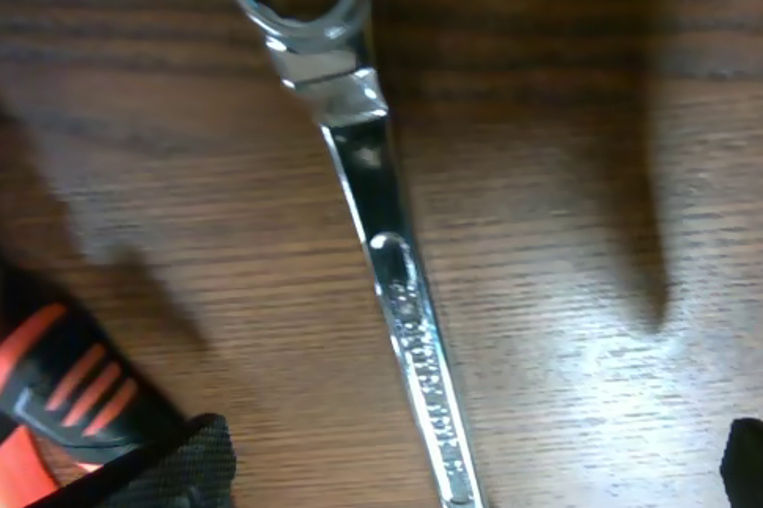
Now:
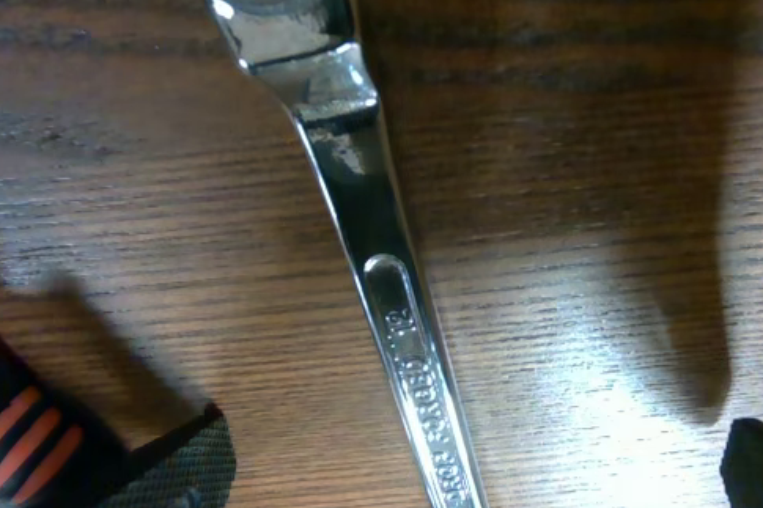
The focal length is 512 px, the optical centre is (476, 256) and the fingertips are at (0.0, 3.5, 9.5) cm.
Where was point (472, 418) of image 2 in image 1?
[462, 380]
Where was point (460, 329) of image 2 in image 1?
[451, 300]
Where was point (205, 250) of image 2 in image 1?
[246, 230]
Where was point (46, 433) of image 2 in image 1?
[109, 382]
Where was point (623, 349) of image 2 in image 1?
[589, 320]
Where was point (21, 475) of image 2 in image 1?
[91, 413]
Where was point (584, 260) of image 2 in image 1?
[552, 242]
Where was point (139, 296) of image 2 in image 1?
[191, 268]
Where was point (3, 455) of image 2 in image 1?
[76, 397]
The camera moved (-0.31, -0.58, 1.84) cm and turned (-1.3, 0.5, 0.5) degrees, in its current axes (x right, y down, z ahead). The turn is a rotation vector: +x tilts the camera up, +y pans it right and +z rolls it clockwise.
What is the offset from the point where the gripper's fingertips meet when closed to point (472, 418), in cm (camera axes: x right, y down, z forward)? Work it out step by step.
Same point in image 1: (462, 380)
Lens distortion: small
Corrected for the turn = (462, 380) rotated by (1.3, -0.5, -0.5) degrees = (459, 368)
Shift in y = 368 − 418 = -50 px
Pixels from centre = 368 − 256 = 112 px
Depth = (focal length × move down − pixels from centre × move ahead) ÷ shift = (512 × (-0.58) − 112 × 1.84) ÷ (-50) = (-296.96 − 206.08) ÷ (-50) = -503.04 ÷ (-50) = 10.1 cm
Right of the camera = (x − centre x) × depth ÷ focal length = (472 − 476) × 10.1 ÷ 512 = -0.1 cm
Down from the camera = (y − centre y) × depth ÷ focal length = (418 − 256) × 10.1 ÷ 512 = 3.2 cm
From the fingertips = (right, down, depth) − fingertips = (-0.1, 3.2, 10.1) − (0.0, 3.5, 9.5) = (-0.1, -0.3, 0.6) cm
Between the fingers? maybe
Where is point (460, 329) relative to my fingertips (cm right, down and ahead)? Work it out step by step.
Same point in image 1: (451, 300)
Lens distortion: small
Corrected for the turn = (451, 300) rotated by (1.3, -0.5, -0.5) degrees = (447, 289)
Shift in y = 289 − 329 = -40 px
Pixels from centre = 289 − 256 = 33 px
Depth = (focal length × move down − pixels from centre × move ahead) ÷ shift = (512 × (-0.58) − 33 × 1.84) ÷ (-40) = (-296.96 − 60.72) ÷ (-40) = -357.68 ÷ (-40) = 8.9 cm
Right of the camera = (x − centre x) × depth ÷ focal length = (460 − 476) × 8.9 ÷ 512 = -0.3 cm
Down from the camera = (y − centre y) × depth ÷ focal length = (329 − 256) × 8.9 ÷ 512 = 1.3 cm
From the fingertips = (right, down, depth) − fingertips = (-0.3, 1.3, 8.9) − (0.0, 3.5, 9.5) = (-0.3, -2.2, -0.6) cm
Between the fingers? no
